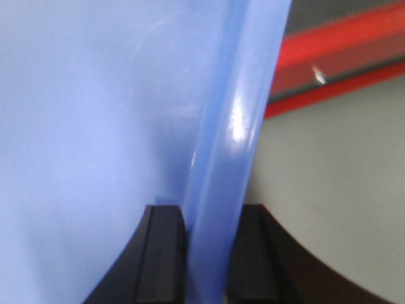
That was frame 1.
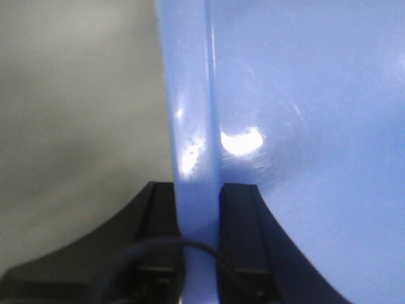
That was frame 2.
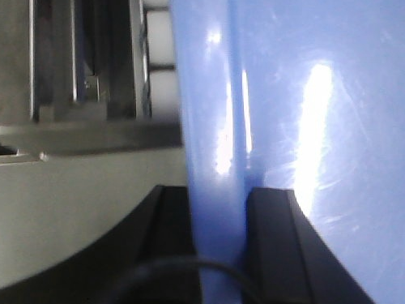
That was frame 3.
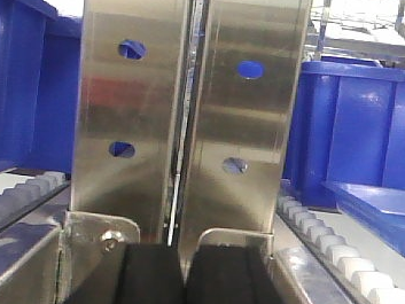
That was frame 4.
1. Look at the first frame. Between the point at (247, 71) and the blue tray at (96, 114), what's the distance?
about 3.0 in
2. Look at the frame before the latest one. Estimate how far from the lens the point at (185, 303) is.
about 2.9 in
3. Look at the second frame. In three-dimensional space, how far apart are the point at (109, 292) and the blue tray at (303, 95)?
about 4.4 in
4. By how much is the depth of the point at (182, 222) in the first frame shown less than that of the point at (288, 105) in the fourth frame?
7.0 in
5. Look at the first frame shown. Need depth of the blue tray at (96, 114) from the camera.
about 5.8 in
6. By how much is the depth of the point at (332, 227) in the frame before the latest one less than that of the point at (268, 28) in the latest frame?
4.6 in
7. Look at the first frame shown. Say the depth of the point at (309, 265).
about 2.9 in
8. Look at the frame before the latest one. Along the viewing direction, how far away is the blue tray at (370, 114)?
about 6.1 in
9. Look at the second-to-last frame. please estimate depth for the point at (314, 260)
about 3.2 in
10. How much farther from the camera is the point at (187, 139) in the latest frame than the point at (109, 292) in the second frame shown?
8.6 in
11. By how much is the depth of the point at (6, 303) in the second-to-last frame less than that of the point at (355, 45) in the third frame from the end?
2.9 in
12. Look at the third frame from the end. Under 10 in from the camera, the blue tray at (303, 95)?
yes
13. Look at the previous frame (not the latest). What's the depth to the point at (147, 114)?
about 10.5 in
